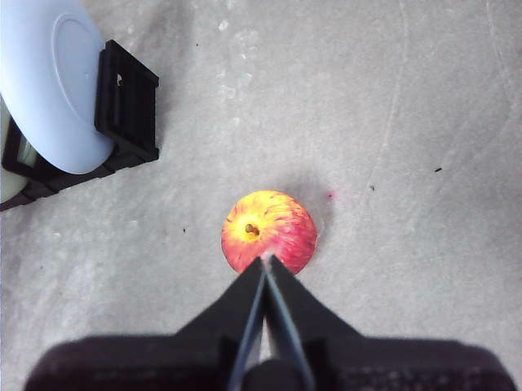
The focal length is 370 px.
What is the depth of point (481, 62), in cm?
31.2
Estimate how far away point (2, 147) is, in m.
0.443
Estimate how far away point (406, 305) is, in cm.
28.2
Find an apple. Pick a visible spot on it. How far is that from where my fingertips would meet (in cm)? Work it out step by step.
Where the fingertips would meet: pixel (267, 265), depth: about 13.4 cm
Apple: pixel (267, 223), depth: about 27.9 cm
Forward = object depth - fingertip depth = 27.9 - 13.4 = 14.5 cm
Right of the fingertips: about 0.0 cm
Down from the fingertips: about -0.4 cm
Straight-line distance = sqrt(forward^2 + right^2 + down^2) = sqrt(14.5^2 + 0.0^2 + (-0.4)^2) = 14.5 cm
